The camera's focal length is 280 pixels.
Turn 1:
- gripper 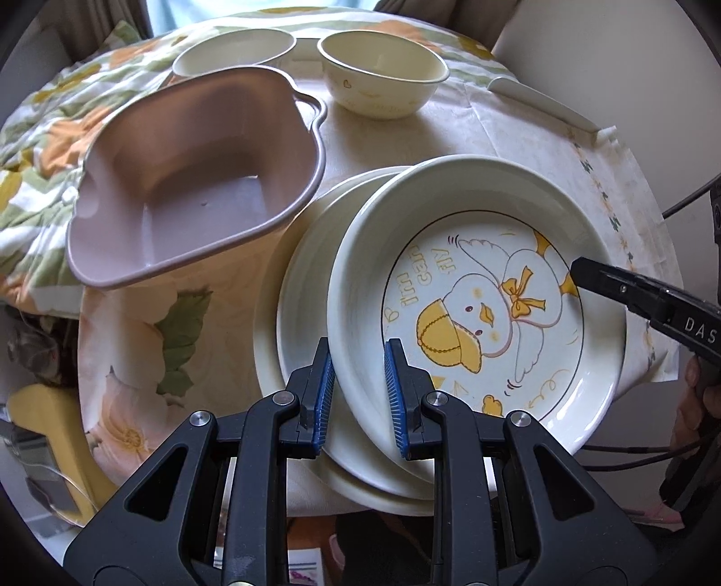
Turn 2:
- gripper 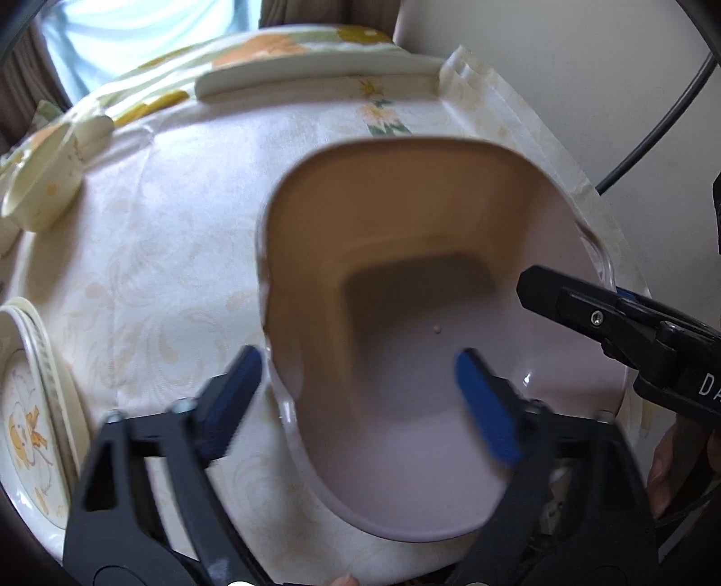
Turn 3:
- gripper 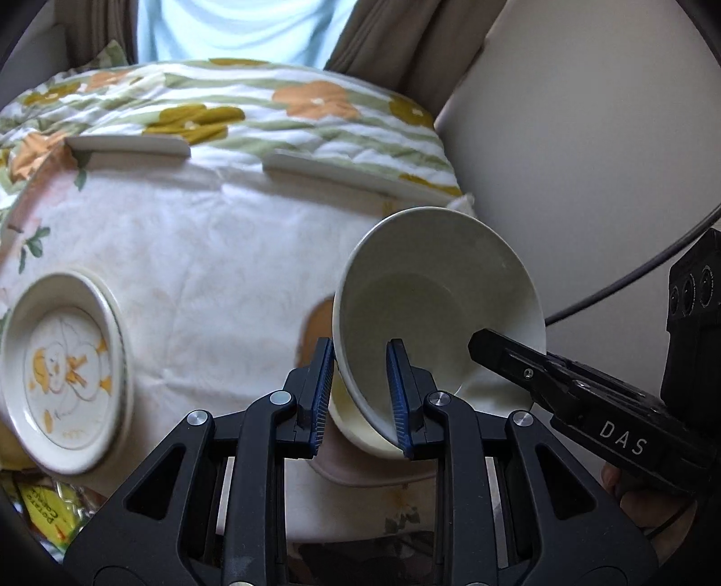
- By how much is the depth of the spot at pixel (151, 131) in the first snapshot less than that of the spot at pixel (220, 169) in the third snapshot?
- 152mm
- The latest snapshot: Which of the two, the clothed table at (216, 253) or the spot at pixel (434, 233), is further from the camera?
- The clothed table at (216, 253)
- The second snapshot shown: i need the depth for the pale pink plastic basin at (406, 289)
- 133mm
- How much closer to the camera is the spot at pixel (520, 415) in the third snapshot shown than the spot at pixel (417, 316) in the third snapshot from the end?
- 64mm
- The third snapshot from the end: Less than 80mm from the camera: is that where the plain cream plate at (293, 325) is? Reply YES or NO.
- NO
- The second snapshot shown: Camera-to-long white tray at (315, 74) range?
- 198mm
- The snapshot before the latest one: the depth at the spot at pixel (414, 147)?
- 102mm
